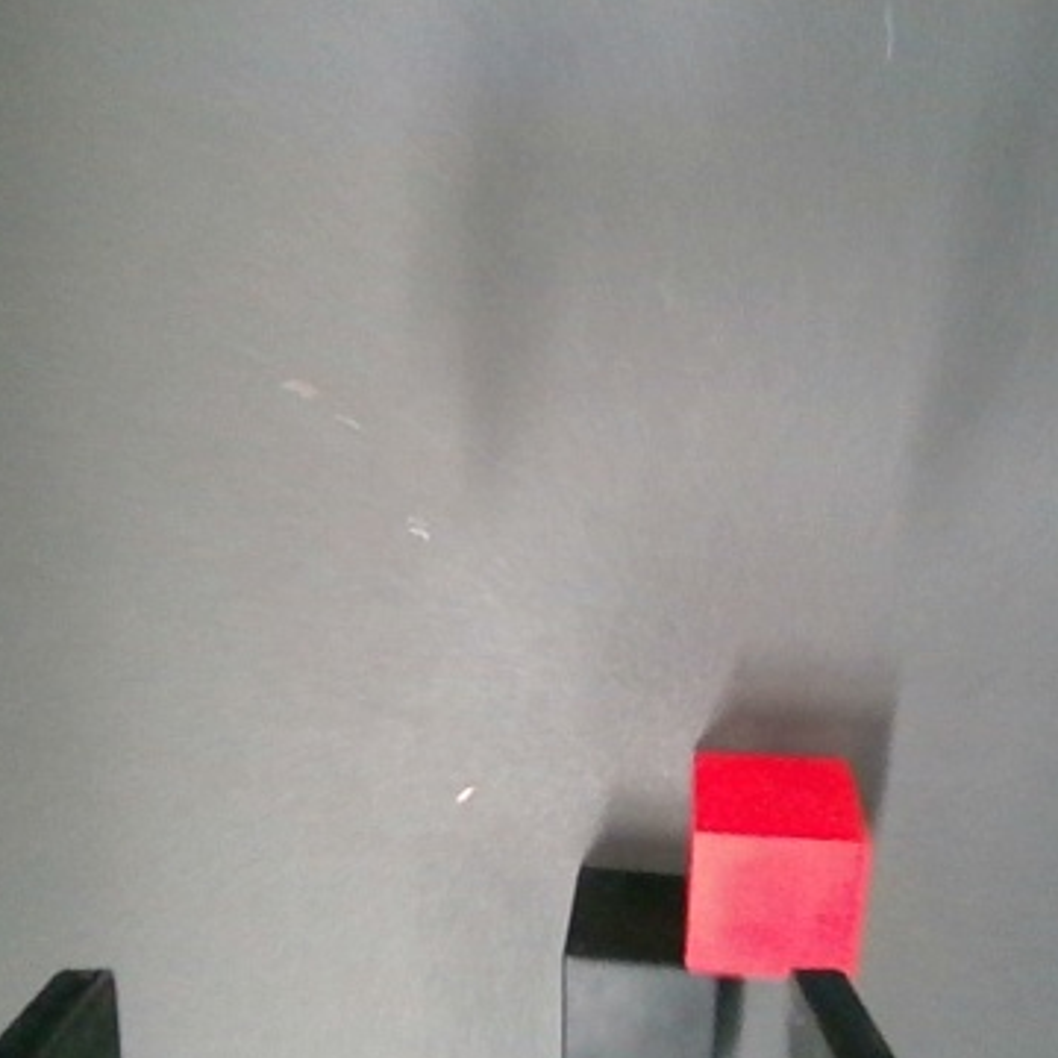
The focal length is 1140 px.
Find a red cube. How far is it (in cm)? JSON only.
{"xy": [780, 827], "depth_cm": 23.7}
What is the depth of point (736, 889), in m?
0.238
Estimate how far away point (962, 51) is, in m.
0.214
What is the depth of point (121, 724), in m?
0.287
